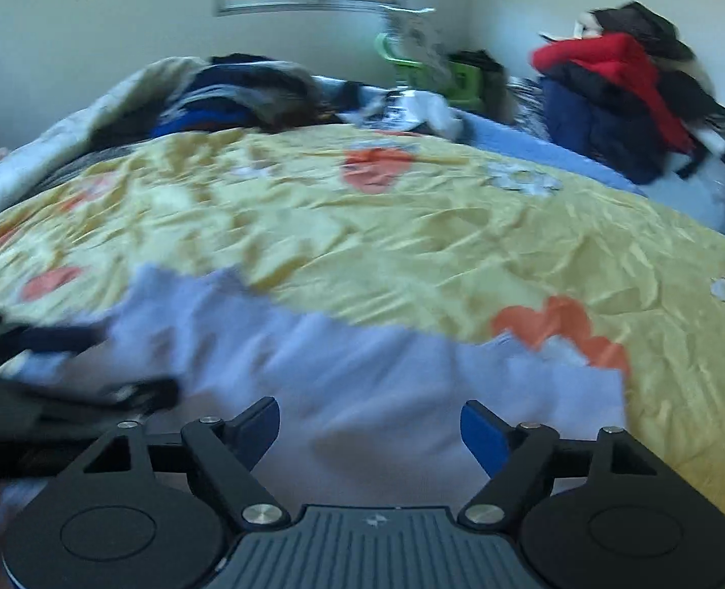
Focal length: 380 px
The camera is separated from point x=568, y=363 by 197 millimetres.
Point x=425, y=103 appears at a camera distance of 633 millimetres.
The Euclidean distance from point x=566, y=223 to point x=305, y=226 measures 259 millimetres.
Seen from the camera, point x=420, y=399 lies at a depth of 185 millimetres.
A straight line from point x=425, y=103 to point x=568, y=363 would be 588 millimetres long.
